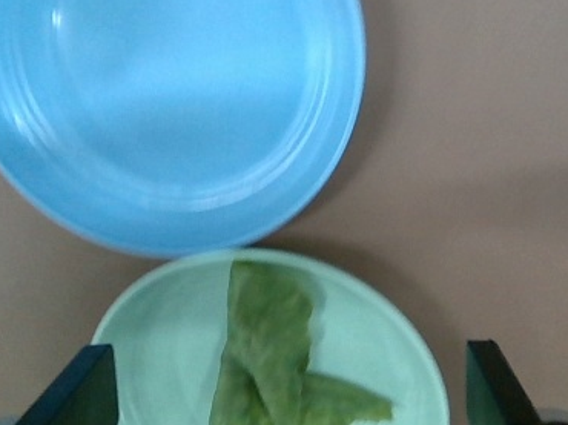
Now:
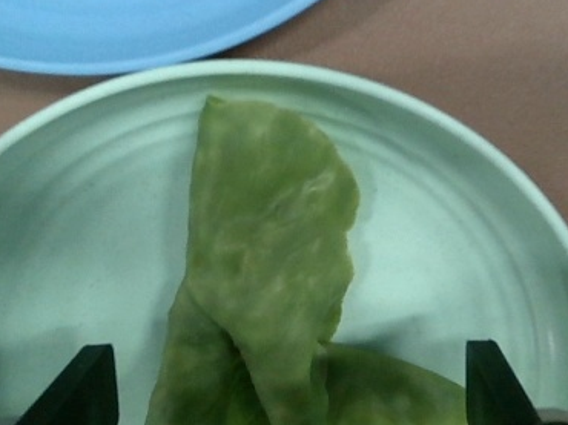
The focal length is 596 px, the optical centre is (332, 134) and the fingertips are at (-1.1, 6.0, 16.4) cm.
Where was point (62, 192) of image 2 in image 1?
[166, 306]
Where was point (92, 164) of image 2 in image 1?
[179, 291]
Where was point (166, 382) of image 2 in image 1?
[219, 391]
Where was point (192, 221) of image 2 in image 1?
[228, 319]
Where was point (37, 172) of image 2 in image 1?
[152, 299]
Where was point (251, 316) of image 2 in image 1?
[256, 365]
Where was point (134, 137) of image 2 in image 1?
[199, 282]
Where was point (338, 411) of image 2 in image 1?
[306, 408]
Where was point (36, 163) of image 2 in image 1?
[152, 297]
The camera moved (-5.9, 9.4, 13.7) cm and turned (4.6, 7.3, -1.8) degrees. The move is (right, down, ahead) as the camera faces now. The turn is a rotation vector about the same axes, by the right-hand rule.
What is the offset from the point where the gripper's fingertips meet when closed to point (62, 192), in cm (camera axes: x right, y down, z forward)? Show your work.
Match in image 1: (166, 306)
Lens distortion: small
Corrected for the turn = (166, 306) rotated by (-4.6, -7.3, 1.8) degrees = (68, 362)
Parallax in y = 362 − 192 = 170 px
Pixels from centre = 362 − 134 = 228 px
Depth = (focal length × move down − pixels from centre × move ahead) / parallax = (596 × 9.4 − 228 × 13.7) / 170 = (5602.4 − 3123.6) / 170 = 2478.8 / 170 = 14.6 cm
Right of the camera = (x − centre x) × depth / focal length = (62 − 332) × 14.6 / 596 = -6.6 cm
Down from the camera = (y − centre y) × depth / focal length = (192 − 134) × 14.6 / 596 = 1.4 cm
Offset = (right, down, depth) − fingertips = (-6.6, 1.4, 14.6) − (-1.1, 6.0, 16.4) = (-5.5, -4.6, -1.8) cm
Between the fingers? no
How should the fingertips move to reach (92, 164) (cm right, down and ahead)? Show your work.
Match in image 1: (179, 291)
Lens distortion: small
Corrected for the turn = (179, 291) rotated by (-4.6, -7.3, 1.8) degrees = (84, 345)
Parallax in y = 345 − 164 = 181 px
Pixels from centre = 345 − 134 = 211 px
Depth = (focal length × move down − pixels from centre × move ahead) / parallax = (596 × 9.4 − 211 × 13.7) / 181 = (5602.4 − 2890.7) / 181 = 2711.7 / 181 = 15.0 cm
Right of the camera = (x − centre x) × depth / focal length = (92 − 332) × 15.0 / 596 = -6.0 cm
Down from the camera = (y − centre y) × depth / focal length = (164 − 134) × 15.0 / 596 = 0.8 cm
Offset = (right, down, depth) − fingertips = (-6.0, 0.8, 15.0) − (-1.1, 6.0, 16.4) = (-4.9, -5.2, -1.4) cm
Between the fingers? no
